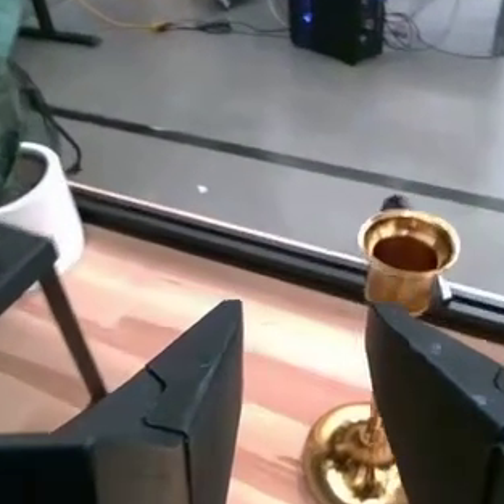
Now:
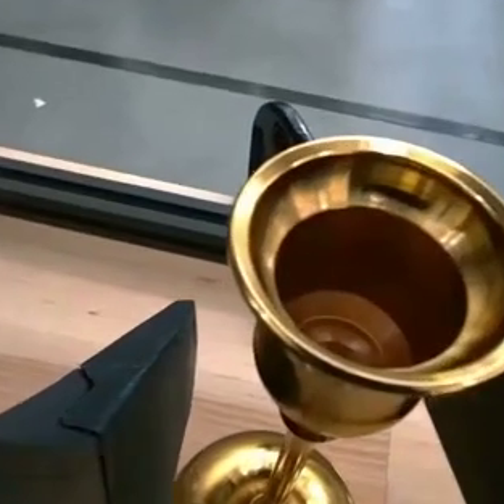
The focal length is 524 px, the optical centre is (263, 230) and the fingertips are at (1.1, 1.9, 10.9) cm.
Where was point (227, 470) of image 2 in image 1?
[342, 421]
